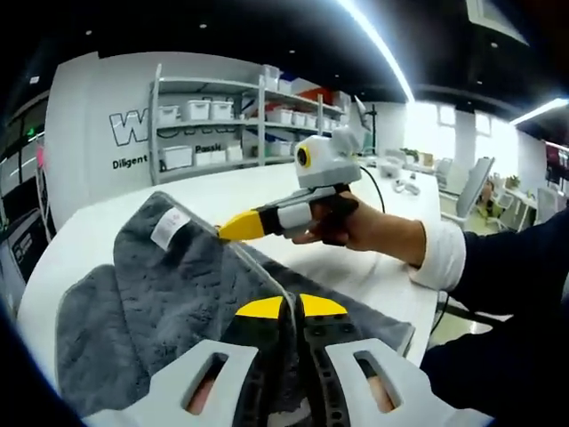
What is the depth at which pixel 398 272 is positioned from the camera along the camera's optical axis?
235 millimetres

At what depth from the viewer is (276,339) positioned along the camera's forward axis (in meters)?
0.066

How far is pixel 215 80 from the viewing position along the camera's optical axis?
1.835m

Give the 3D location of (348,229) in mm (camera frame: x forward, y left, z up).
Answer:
(232, -78, -21)

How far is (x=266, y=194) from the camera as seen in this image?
0.636 m

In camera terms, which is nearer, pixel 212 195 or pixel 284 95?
pixel 212 195

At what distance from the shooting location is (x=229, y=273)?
169 millimetres

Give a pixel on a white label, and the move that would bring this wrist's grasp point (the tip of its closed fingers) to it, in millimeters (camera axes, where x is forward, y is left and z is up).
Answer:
(168, 228), offset (46, 124, 34)

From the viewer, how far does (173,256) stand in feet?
0.550

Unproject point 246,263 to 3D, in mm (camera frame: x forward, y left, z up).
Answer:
(174, 40, -49)

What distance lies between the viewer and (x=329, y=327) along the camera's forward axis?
0.074 m

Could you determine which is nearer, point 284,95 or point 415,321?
point 415,321

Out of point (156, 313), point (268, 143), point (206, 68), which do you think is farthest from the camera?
point (268, 143)

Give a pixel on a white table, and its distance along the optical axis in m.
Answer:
[213,191], 0.695 m

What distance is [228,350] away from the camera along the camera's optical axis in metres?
0.059

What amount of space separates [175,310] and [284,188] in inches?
24.54

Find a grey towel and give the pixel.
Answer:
(169,285)

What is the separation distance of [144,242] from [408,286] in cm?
33.2

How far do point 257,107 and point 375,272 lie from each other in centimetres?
346.3

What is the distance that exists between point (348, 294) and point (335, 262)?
0.070 m
